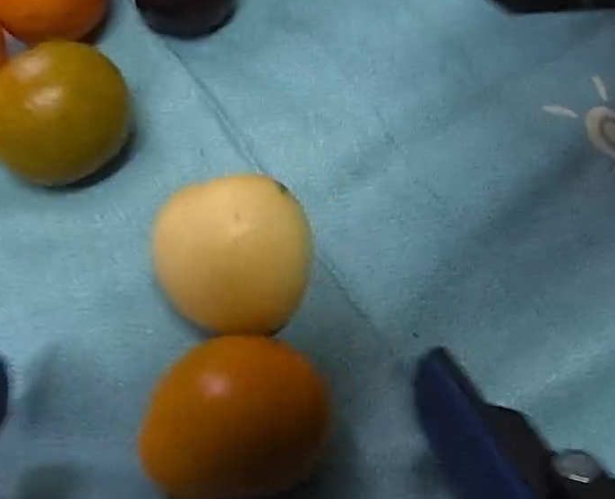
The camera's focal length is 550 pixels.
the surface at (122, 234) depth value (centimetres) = 14.0
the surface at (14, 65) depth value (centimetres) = 12.1
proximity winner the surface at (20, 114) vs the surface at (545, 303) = surface at (20, 114)
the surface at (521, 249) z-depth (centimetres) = 15.1
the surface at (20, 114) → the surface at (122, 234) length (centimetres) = 4.2
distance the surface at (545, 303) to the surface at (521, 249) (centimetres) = 1.7
